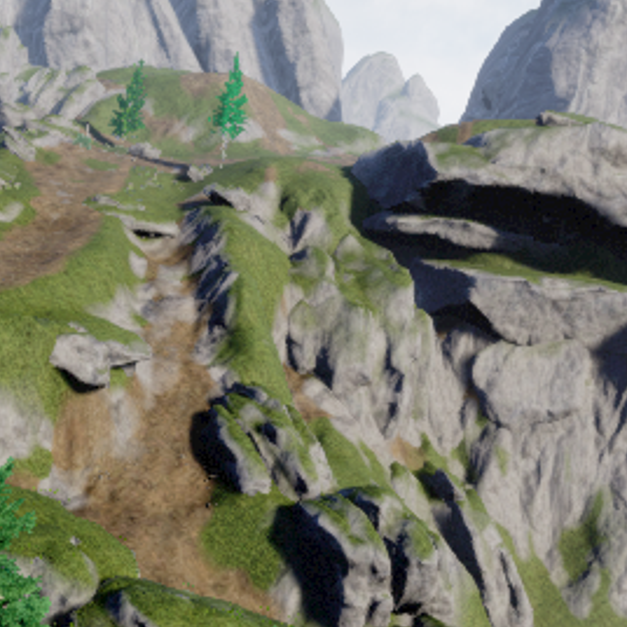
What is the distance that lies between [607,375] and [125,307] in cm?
4305

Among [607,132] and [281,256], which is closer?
[281,256]

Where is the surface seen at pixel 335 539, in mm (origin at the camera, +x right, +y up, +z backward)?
(894, -10531, -34425)

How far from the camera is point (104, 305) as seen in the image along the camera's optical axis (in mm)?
46973

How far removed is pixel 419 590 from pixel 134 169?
174 ft

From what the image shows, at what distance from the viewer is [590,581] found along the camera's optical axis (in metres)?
61.8

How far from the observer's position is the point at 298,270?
64.5m

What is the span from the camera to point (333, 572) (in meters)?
34.4

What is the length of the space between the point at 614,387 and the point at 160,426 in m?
43.7

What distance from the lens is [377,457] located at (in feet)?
187

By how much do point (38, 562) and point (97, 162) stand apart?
5669cm

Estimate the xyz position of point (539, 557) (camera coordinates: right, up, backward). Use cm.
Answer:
(1796, -2017, -6307)

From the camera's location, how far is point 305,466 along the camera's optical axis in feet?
128

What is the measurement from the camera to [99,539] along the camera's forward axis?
86.9 feet

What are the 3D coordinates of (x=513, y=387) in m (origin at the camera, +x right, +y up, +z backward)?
(16.53, -6.60, -67.08)

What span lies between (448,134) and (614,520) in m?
40.3

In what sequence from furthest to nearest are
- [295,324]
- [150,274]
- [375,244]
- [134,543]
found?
[375,244] → [295,324] → [150,274] → [134,543]

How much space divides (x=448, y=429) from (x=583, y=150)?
26261 millimetres

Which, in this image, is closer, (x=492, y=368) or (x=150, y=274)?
(x=150, y=274)

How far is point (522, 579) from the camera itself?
6115 cm

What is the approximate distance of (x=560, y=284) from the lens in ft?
225

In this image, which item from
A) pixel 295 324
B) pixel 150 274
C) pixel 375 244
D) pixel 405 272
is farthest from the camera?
pixel 375 244

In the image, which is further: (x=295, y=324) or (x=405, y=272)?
(x=405, y=272)
